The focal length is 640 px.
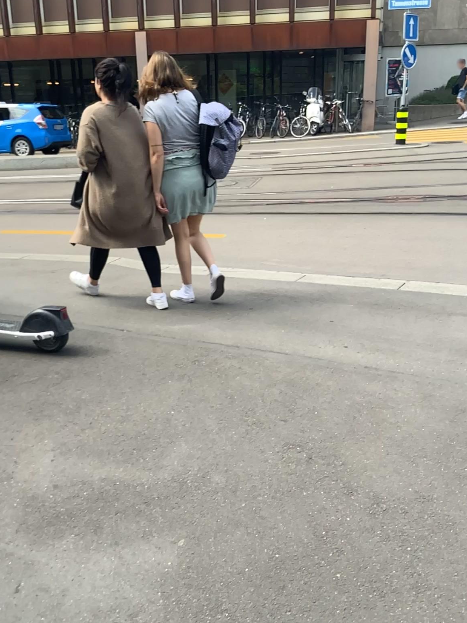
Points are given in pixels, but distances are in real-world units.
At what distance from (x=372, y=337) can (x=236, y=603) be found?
2204 millimetres

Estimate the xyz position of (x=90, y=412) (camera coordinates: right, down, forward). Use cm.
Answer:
(-67, 48, 301)

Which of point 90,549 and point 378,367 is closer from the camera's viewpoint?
point 90,549

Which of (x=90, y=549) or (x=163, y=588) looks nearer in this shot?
(x=163, y=588)

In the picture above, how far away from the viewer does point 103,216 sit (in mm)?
4365

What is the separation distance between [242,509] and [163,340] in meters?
1.71

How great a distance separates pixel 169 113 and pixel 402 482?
2804 mm

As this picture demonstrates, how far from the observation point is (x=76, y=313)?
445cm

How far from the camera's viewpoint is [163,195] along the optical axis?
430 centimetres

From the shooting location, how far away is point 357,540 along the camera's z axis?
2123 mm

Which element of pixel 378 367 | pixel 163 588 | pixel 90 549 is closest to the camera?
pixel 163 588

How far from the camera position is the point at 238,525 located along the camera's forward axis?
7.27ft

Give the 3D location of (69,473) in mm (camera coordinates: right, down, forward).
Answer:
(-647, 640, 2532)

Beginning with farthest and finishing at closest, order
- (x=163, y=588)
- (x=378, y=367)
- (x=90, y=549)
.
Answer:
(x=378, y=367), (x=90, y=549), (x=163, y=588)

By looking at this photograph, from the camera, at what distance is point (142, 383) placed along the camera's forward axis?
3294 millimetres

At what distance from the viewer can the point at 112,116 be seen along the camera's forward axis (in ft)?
13.9

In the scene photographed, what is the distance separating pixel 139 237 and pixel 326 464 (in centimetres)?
237

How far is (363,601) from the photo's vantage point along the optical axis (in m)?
1.88

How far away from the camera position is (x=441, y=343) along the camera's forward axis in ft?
12.0

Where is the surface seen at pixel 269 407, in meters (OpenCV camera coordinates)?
(0.17, 0.45, 3.01)

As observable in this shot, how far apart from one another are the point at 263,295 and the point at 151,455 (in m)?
2.25

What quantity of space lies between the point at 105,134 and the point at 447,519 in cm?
320
